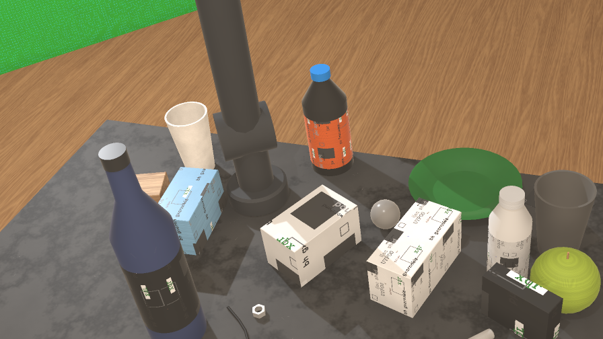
[INFO] more distant of the box at pixel [414, 256] / pixel [62, 198]: pixel [62, 198]
[INFO] nearer the camera, the bottle at pixel [327, 124] or pixel [178, 241]: pixel [178, 241]
[INFO] measured depth of the cup at pixel [191, 134]: 115.6 centimetres
